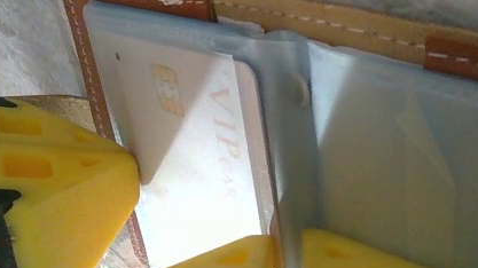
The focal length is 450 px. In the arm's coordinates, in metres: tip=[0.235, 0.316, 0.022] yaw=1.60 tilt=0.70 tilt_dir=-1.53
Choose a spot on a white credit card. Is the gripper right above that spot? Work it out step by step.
White credit card: pixel (183, 108)
Where the gripper would land: (286, 252)
Error right in the picture ≈ -0.025 m
Error up in the picture ≈ 0.028 m
Picture right, in the arm's axes = (cos(yaw), sin(yaw)) = (cos(1.60), sin(1.60)) = (-0.029, 1.000)
Picture up, in the arm's axes = (-sin(yaw), cos(yaw)) = (-1.000, -0.029)
Move = error right × picture right + error up × picture up = -0.025 × (-0.029, 1.000) + 0.028 × (-1.000, -0.029) = (-0.027, -0.026) m
Goal = tip + move = (0.235, 0.316) + (-0.027, -0.026) = (0.208, 0.290) m
Length of the move = √((-0.027)² + (-0.026)²) = 0.037 m
Lined up (within 0.02 m)? 0.037 ≥ 0.02, so no
